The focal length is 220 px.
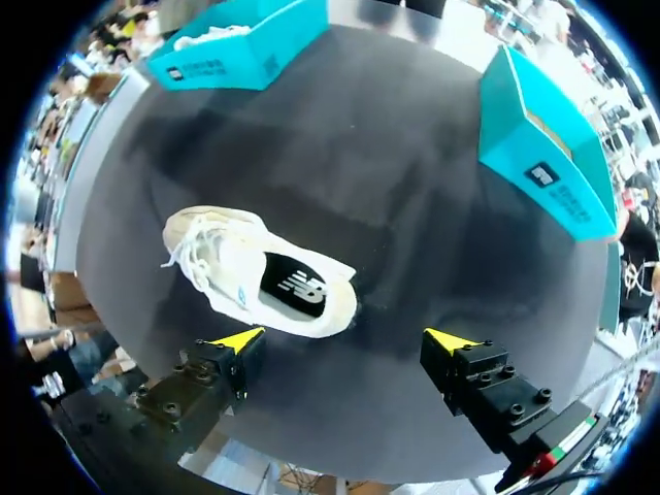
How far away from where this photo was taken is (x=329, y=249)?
11.34 inches

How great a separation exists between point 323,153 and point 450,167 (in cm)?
20.1

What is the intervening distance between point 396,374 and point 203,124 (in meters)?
0.56

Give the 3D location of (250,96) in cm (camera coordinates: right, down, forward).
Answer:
(-18.2, -30.2, 30.7)

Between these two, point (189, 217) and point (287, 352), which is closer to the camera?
point (189, 217)

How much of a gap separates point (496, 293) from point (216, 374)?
1.216ft

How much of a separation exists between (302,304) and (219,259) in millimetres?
109

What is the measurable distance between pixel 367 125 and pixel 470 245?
0.814ft

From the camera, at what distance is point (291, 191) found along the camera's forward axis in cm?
29.3

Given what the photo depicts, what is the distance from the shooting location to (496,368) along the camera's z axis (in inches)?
2.41

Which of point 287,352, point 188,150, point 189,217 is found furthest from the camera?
point 188,150

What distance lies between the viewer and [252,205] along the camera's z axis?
0.29 m

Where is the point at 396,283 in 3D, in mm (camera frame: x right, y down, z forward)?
(70, 40, 286)

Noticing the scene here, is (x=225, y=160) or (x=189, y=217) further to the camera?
(x=225, y=160)

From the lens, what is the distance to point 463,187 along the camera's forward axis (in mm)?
298

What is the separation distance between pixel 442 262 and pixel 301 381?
267mm

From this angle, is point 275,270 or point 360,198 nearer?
point 275,270

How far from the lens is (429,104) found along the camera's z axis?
0.31m

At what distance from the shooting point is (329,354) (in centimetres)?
27.7

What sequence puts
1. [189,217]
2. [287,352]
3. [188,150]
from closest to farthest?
[189,217], [287,352], [188,150]

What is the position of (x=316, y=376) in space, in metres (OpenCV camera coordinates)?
(-0.041, 0.177, 0.274)

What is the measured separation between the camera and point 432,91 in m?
0.31

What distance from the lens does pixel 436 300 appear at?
28.4cm
